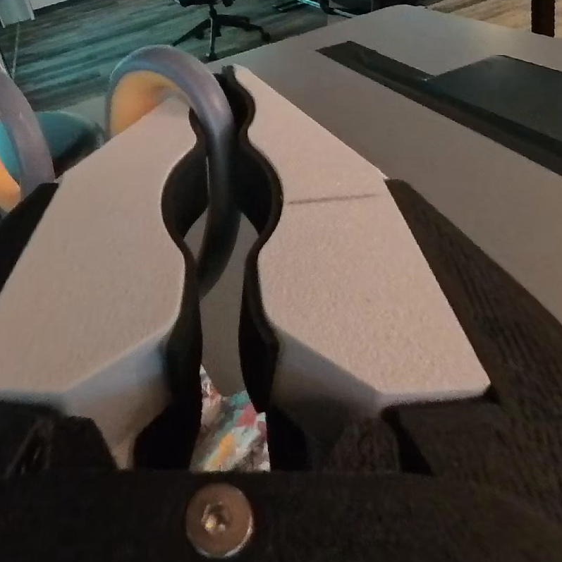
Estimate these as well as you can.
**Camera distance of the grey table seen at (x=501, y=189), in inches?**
Around 15.2 in.

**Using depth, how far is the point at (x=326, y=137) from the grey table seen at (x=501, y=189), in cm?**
It comes to 31.2 cm.

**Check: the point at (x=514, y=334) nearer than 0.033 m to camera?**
No.

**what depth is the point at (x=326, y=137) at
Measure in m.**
The point at (x=326, y=137) sits about 0.106 m away.

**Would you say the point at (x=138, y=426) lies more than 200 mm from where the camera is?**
No.

